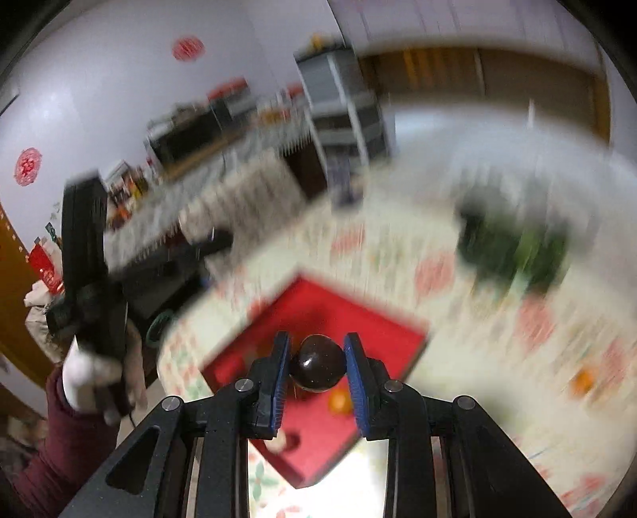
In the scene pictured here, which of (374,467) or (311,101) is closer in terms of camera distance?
(374,467)

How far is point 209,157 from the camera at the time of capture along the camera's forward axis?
3.791 ft

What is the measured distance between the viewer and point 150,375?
1230 millimetres

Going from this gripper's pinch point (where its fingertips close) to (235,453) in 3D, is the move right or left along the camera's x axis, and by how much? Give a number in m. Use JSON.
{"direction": "left", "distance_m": 0.022}

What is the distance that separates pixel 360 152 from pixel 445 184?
40.68 inches

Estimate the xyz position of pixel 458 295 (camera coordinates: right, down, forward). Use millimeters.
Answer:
(207, 29, 308)

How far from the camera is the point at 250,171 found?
27.58 inches

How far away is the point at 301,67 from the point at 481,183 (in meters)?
1.36

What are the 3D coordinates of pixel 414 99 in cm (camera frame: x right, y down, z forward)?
(63.5, -111.5, 116.6)

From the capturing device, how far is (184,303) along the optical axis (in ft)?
5.56

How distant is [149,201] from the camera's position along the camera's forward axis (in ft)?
3.20

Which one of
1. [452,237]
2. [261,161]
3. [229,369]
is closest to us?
[229,369]

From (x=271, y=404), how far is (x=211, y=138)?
1.43m

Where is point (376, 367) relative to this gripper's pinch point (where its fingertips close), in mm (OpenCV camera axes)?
(24, 1, -37)

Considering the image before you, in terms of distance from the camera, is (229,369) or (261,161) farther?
(261,161)

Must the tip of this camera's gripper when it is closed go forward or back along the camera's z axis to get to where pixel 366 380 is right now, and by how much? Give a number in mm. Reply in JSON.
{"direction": "back", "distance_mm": 46}

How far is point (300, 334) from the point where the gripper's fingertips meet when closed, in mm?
229

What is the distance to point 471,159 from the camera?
46.2 cm

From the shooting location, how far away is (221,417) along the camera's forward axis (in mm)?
61

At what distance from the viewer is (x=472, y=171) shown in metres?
0.46

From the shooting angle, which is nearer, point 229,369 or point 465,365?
point 465,365

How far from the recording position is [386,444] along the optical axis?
0.21 m

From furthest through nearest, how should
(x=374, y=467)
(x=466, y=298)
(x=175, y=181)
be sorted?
(x=175, y=181), (x=466, y=298), (x=374, y=467)

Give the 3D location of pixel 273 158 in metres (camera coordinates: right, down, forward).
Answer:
(-0.136, -0.384, 0.736)

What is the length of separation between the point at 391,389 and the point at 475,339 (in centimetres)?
25.7

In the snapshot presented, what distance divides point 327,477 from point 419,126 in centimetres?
101.5

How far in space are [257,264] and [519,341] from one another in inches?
19.55
